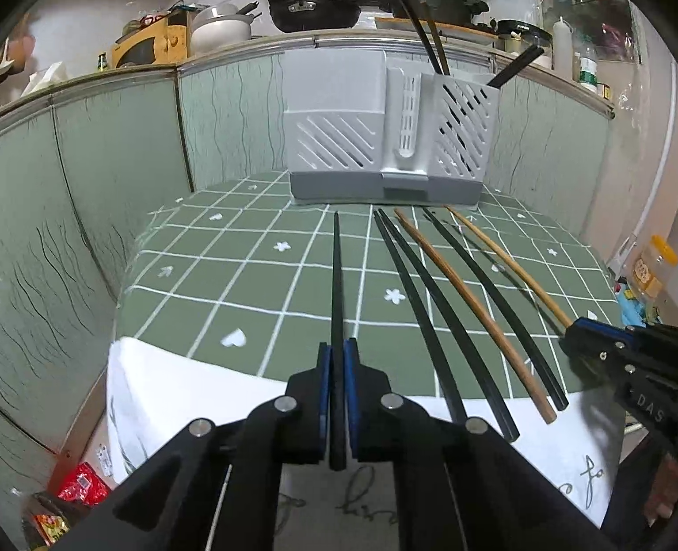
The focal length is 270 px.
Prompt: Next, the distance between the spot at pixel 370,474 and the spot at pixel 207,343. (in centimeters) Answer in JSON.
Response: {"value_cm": 11.9}

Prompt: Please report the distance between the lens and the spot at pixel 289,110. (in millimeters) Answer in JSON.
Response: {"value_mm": 256}

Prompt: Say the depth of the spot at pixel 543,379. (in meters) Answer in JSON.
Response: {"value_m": 0.126}

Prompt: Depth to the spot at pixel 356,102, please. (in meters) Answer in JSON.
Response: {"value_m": 0.246}

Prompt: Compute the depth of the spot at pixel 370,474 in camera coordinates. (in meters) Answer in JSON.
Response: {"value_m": 0.095}

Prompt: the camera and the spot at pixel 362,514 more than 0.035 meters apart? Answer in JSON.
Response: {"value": true}

